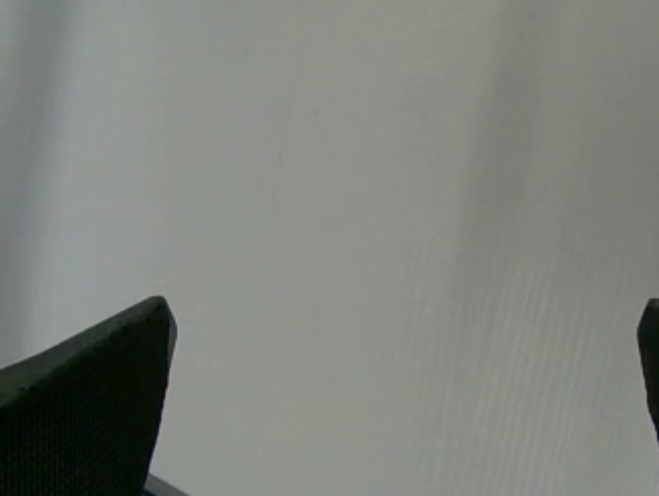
The z-distance from the camera to pixel column 629, row 238 is 32.9 cm.
The z-distance from the camera to pixel column 31, row 240 is 58.9 cm.
The z-distance from the camera to pixel column 321, row 166 is 43.3 cm.
